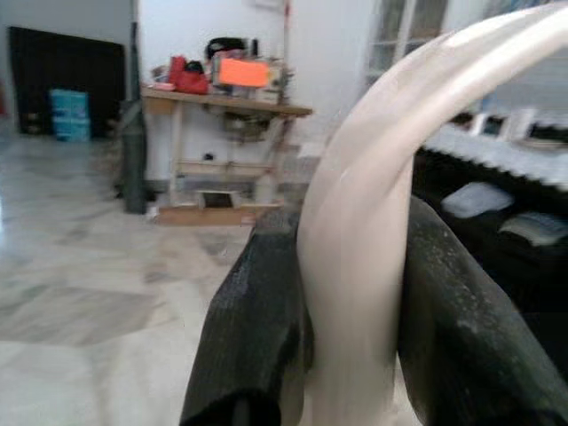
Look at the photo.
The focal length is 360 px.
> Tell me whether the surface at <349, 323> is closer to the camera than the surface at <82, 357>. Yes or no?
yes
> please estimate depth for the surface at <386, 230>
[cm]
6.1 centimetres.
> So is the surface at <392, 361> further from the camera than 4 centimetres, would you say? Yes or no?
yes
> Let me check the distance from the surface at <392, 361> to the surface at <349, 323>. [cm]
1.6 centimetres
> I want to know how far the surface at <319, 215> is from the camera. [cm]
Approximately 6.3 centimetres.
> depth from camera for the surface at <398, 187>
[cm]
It's about 6.1 centimetres away.
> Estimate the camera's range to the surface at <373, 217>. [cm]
Depth: 6.0 centimetres.
